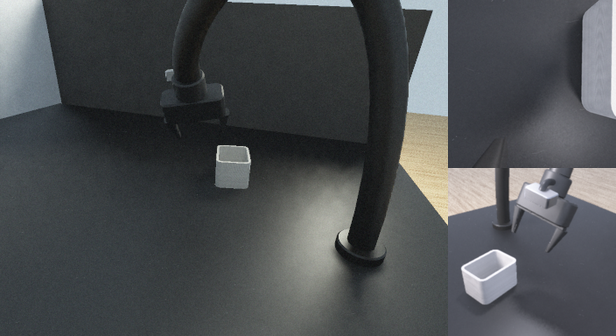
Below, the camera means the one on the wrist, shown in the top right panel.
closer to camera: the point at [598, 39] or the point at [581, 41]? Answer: the point at [598, 39]
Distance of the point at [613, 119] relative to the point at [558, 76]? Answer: 83 millimeters
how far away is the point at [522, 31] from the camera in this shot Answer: 266 millimeters
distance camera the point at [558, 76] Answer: 271 millimeters
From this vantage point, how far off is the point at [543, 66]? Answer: 269 millimeters
